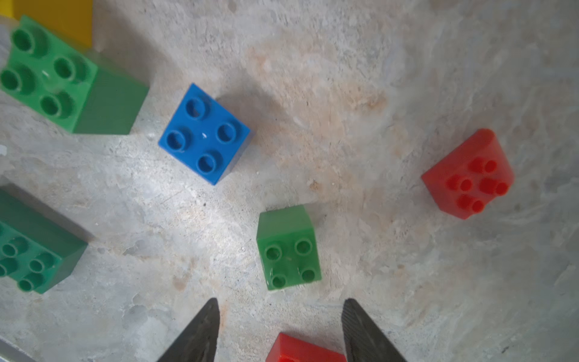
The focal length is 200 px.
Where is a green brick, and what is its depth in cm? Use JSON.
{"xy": [288, 247], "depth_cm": 11.2}
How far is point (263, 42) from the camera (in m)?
0.121
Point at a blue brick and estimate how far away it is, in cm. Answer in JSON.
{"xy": [203, 133], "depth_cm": 9.3}
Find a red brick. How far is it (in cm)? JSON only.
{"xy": [305, 350], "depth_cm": 16.5}
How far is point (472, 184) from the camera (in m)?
0.124
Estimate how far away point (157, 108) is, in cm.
12.6
